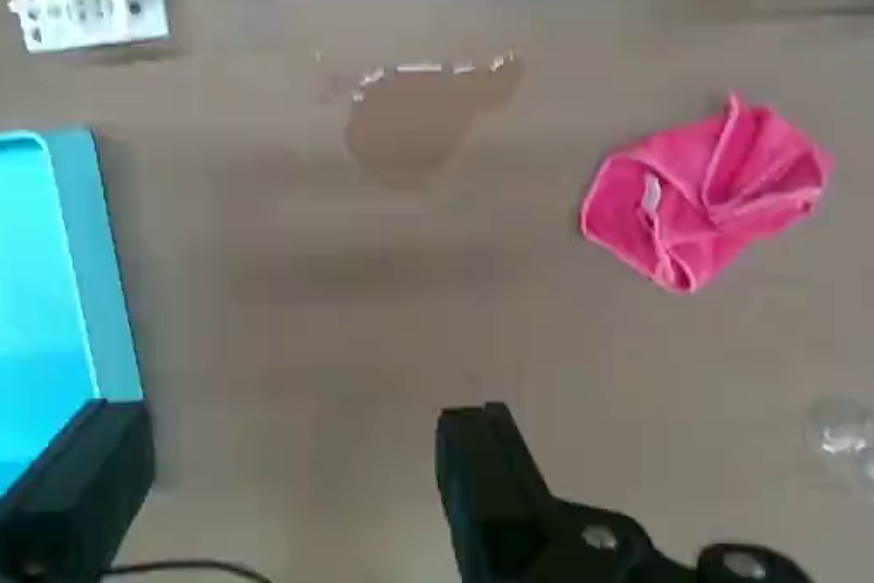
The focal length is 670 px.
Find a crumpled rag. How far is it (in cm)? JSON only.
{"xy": [700, 190], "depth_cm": 52.9}
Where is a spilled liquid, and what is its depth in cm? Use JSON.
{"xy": [426, 111], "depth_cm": 53.3}
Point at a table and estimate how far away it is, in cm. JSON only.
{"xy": [304, 285], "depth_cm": 57.1}
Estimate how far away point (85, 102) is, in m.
0.54
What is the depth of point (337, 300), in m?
0.57
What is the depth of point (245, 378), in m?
0.59
